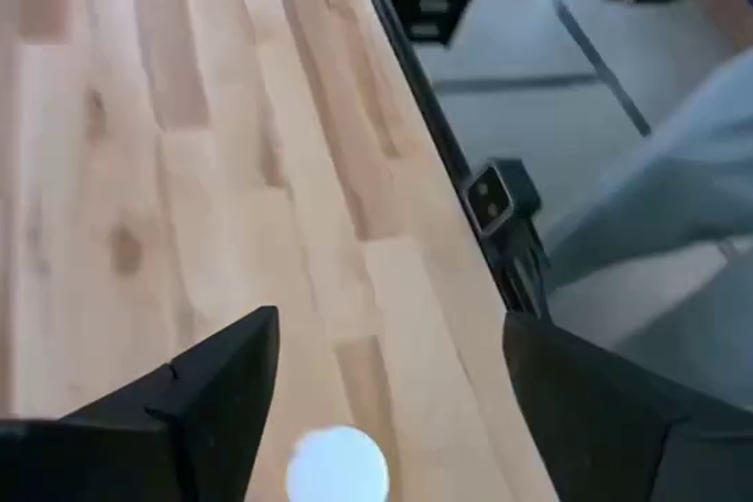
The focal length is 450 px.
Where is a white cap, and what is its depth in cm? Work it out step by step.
Location: (336, 465)
Edge pixels: (287, 463), (386, 463)
Size in pixels = 386 - 287 = 99 px
Physical size: about 4.5 cm
Distance from the camera = focal length * physical size / size in pixels = 450 * 4.5 / 99 = 20.5 cm
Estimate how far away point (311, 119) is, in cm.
37.9
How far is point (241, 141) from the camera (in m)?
0.35
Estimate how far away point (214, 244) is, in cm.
31.1
